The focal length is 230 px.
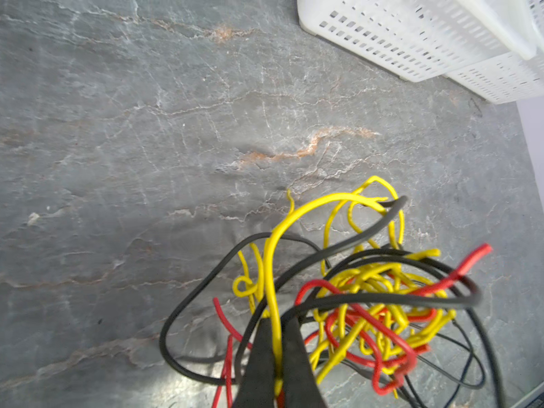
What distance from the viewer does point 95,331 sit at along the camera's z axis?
0.119 m

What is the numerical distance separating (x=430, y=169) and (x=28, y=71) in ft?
1.245

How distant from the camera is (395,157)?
0.265m

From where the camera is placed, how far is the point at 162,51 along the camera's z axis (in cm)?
16.0

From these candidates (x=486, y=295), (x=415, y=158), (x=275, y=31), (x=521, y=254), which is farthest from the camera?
(x=521, y=254)

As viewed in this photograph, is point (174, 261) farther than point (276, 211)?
No

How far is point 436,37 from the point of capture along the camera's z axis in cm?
21.4

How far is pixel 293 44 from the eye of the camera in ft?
0.723

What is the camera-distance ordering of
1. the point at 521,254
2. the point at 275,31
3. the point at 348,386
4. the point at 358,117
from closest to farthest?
the point at 348,386 → the point at 275,31 → the point at 358,117 → the point at 521,254

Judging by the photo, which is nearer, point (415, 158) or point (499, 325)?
point (415, 158)

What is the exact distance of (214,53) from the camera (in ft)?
0.587

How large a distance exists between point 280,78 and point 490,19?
0.165 m

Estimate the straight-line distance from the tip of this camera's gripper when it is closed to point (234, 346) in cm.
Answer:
6.9

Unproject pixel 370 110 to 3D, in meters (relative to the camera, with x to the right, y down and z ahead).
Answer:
(0.112, -0.099, 0.259)

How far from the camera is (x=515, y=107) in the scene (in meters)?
0.515

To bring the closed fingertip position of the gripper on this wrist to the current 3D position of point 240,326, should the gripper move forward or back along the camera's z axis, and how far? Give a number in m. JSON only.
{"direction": "forward", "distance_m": 0.059}

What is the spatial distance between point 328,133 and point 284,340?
188 millimetres

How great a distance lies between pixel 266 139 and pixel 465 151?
1.135 feet

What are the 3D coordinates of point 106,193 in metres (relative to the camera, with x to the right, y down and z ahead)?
(-0.094, -0.005, 0.132)

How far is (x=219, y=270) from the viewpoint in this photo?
0.493 ft

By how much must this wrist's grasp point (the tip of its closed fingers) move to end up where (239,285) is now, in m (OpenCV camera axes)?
(-0.022, 0.002, 0.063)

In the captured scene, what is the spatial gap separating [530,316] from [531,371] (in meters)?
0.074

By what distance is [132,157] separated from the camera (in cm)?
14.1

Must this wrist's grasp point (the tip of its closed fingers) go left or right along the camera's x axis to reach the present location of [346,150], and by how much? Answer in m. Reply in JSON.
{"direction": "right", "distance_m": 0.075}

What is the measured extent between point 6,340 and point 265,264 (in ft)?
0.413

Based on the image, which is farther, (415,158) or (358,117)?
(415,158)

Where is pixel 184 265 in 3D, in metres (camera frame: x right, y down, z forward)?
(-0.055, 0.036, 0.144)
